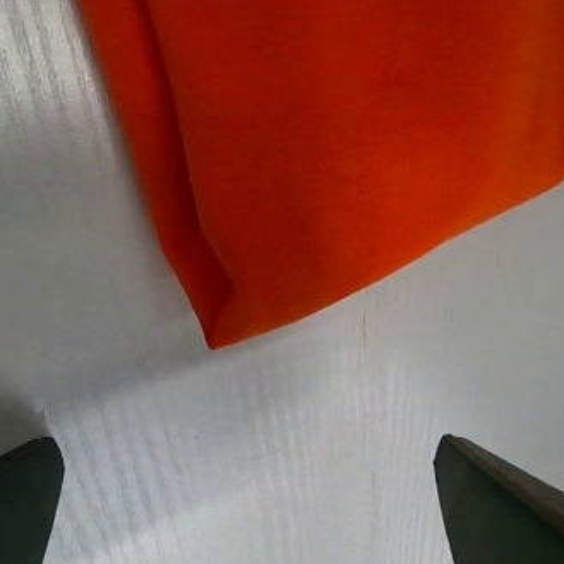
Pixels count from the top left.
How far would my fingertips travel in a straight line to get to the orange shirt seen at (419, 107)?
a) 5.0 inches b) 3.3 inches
b
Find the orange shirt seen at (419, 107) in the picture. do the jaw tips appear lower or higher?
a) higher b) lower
b
